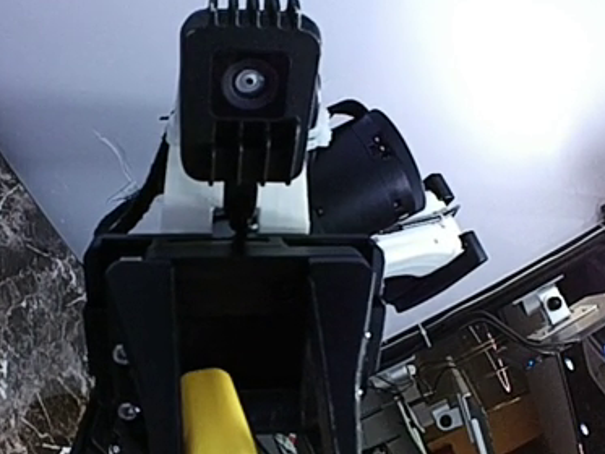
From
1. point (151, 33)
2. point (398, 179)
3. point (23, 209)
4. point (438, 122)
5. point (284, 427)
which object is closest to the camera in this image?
point (284, 427)

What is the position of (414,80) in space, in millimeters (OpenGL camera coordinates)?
(153, 196, -724)

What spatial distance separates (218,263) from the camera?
167mm

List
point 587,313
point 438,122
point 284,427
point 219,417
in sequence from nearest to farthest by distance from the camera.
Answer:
point 219,417 < point 284,427 < point 438,122 < point 587,313

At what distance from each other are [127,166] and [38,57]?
0.20 meters

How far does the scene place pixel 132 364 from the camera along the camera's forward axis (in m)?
0.13

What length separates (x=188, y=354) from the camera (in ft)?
0.60

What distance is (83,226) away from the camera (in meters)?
0.76

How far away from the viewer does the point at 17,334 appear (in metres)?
0.51

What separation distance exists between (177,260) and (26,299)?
48.0 centimetres

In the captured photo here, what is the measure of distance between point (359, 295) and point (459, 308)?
2.401ft

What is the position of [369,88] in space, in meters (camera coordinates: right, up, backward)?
(0.090, 0.184, -0.724)

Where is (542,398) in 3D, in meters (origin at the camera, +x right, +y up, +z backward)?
(2.198, -1.498, -4.561)

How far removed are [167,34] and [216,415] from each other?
2.110ft

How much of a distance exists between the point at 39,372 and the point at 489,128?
653 millimetres

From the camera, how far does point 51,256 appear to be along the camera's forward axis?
2.120 ft

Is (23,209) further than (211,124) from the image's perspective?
Yes

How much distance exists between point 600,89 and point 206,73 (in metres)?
0.78

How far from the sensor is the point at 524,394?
4582 millimetres

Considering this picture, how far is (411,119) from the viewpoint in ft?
2.43

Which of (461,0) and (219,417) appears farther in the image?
(461,0)

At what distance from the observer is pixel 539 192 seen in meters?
0.79

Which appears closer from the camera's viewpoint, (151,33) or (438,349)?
(151,33)
